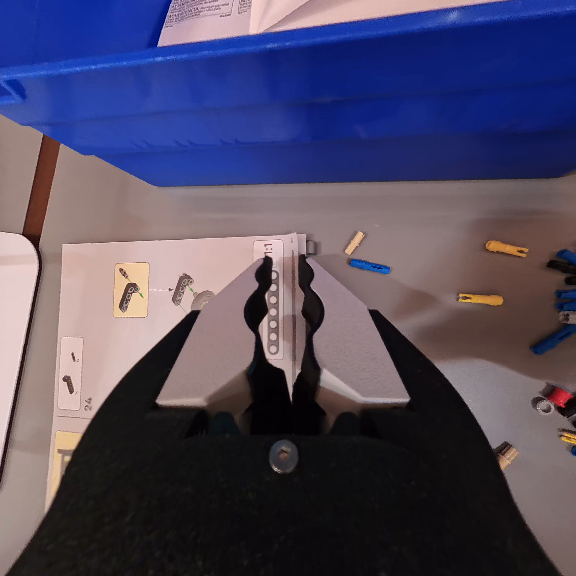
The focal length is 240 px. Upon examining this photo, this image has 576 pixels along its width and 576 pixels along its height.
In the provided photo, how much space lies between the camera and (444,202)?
5.87 inches

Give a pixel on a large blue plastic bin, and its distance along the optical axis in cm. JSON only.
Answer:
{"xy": [280, 109], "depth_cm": 9.1}

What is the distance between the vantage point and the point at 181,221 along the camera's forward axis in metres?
0.180

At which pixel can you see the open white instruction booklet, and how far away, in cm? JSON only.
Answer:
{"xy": [174, 311], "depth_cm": 17.3}

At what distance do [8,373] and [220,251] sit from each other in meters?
0.202

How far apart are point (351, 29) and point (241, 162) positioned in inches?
3.47

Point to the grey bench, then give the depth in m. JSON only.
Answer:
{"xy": [405, 215], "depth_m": 0.153}

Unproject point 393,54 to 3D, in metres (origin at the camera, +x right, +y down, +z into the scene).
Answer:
(0.029, -0.064, 0.066)

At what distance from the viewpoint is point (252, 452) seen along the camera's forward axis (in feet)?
0.165

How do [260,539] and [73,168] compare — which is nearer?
[260,539]

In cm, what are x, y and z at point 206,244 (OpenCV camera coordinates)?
(-5.8, -3.1, 17.2)

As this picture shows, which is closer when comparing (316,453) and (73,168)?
(316,453)

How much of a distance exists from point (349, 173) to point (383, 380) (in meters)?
0.124

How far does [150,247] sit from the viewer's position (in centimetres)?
18.0

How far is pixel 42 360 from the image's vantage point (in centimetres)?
19.4

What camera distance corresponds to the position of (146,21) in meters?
0.171

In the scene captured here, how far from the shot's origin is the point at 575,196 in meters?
0.137

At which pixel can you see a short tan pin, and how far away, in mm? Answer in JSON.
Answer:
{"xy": [354, 242], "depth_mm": 152}

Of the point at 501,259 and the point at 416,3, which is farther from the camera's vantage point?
the point at 501,259

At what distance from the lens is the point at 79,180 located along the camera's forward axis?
199mm

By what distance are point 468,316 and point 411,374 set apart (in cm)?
10.1

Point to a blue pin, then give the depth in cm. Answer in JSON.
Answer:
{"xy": [369, 266], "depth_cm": 15.0}
